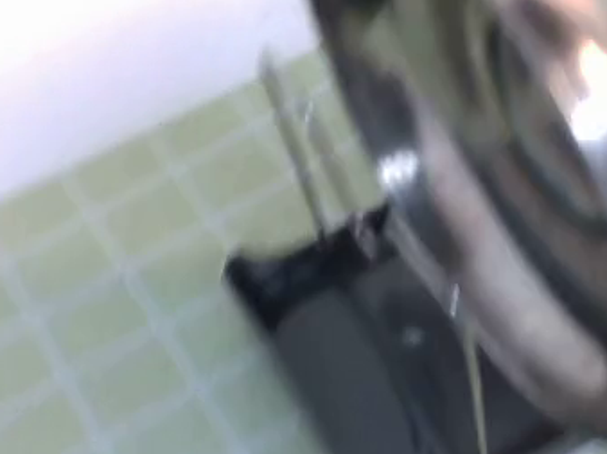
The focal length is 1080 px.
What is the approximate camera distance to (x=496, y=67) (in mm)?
383

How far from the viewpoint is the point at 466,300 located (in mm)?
449

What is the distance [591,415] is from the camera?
0.385 m

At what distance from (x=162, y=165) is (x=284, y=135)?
6.5cm

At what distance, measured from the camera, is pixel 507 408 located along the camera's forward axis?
0.453 meters

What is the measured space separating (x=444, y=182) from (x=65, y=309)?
0.195 m

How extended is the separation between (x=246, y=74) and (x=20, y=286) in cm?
16.2

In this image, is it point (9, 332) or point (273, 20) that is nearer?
point (9, 332)

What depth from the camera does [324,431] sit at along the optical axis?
0.454 meters

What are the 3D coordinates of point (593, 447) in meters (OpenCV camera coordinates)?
(0.117, 0.089, 0.433)

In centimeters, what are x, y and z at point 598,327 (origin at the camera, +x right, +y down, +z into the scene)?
(10.6, 3.6, 38.5)

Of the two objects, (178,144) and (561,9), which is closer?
(561,9)

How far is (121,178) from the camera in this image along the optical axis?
563mm

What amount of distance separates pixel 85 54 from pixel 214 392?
0.573 ft

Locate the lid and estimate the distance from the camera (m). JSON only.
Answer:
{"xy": [528, 221], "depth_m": 0.411}

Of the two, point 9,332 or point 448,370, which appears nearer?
point 448,370

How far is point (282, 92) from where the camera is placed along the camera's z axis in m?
0.582

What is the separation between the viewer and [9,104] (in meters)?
0.525
